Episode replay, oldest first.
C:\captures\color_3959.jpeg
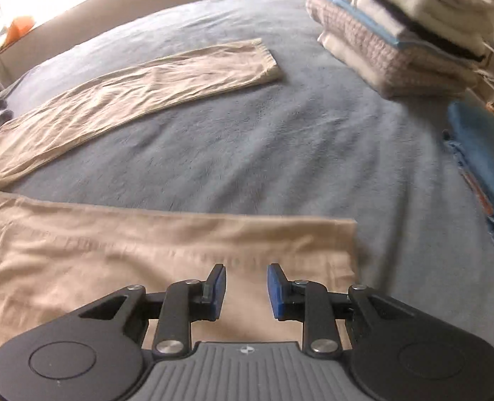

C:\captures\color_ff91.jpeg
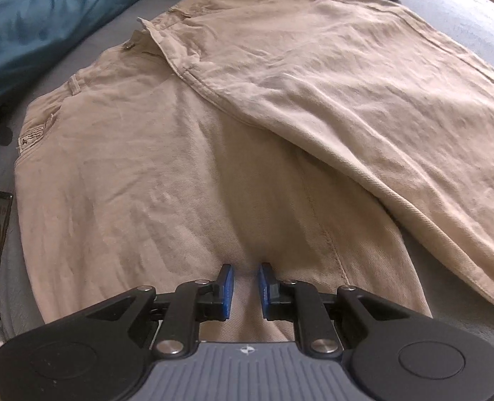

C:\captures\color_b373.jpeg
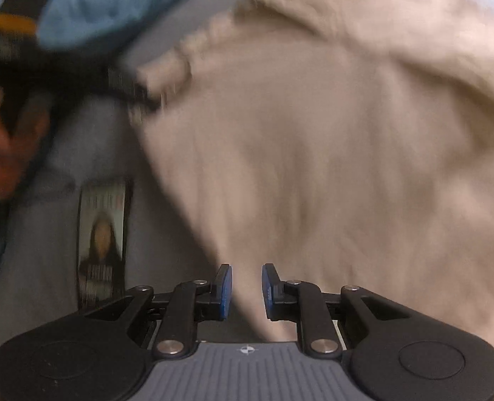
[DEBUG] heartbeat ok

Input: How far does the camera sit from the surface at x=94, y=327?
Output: Roughly 5.9 centimeters.
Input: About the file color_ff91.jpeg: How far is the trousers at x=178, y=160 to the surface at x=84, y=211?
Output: I get 9.3 centimeters.
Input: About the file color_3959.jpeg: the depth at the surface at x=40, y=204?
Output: 30.9 centimeters.
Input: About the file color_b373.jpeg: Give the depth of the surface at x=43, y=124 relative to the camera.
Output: Depth: 22.8 centimeters.
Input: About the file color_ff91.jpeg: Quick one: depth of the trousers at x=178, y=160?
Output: The camera is 19.5 centimeters from the trousers at x=178, y=160.
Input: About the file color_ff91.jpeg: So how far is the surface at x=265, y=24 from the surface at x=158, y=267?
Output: Best guess: 28.1 centimeters.
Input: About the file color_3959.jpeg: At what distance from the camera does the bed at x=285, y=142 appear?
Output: Around 30.7 centimeters.
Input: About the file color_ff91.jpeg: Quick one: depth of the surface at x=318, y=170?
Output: I'd say 17.0 centimeters.
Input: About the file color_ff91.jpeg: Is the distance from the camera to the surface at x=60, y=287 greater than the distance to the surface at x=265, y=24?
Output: No.
